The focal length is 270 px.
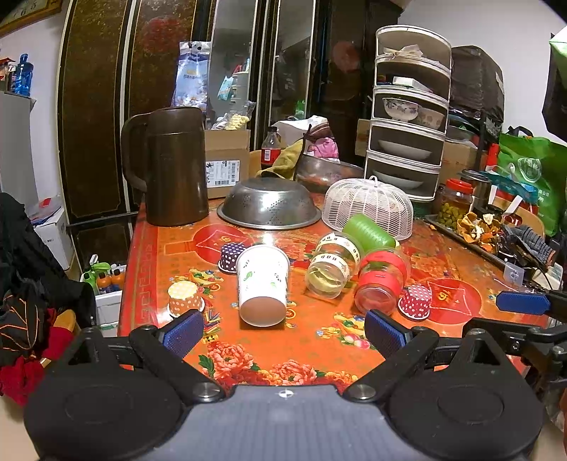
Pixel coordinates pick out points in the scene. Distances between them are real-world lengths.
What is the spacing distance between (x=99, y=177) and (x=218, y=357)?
106.2cm

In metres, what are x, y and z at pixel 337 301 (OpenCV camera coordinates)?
(0.073, 0.069, 0.349)

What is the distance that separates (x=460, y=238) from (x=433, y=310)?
1.064 feet

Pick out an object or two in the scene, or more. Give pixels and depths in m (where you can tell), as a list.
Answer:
- white paper cup (262, 282): 0.280 m
- orange floral table (283, 351): 0.268 m
- green cup (368, 230): 0.420 m
- dish rack (407, 110): 0.555 m
- white mesh food cover (368, 207)
- brown jug (173, 166): 0.496 m

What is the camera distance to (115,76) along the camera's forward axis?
2.402 feet

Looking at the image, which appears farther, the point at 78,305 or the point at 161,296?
the point at 78,305

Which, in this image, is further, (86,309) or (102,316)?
(102,316)

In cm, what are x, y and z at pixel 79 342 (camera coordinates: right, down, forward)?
(-7.6, 3.4, 7.2)

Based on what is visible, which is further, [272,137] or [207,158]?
[272,137]

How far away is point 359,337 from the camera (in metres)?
0.290

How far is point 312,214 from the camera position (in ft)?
1.983

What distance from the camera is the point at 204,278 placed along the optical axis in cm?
37.8

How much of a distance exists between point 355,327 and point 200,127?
499 millimetres

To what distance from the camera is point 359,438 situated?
0.043 m

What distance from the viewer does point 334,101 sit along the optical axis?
4.089 ft

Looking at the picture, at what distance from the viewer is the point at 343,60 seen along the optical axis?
114.3cm

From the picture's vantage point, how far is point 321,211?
2.143 feet

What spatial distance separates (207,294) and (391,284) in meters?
0.236
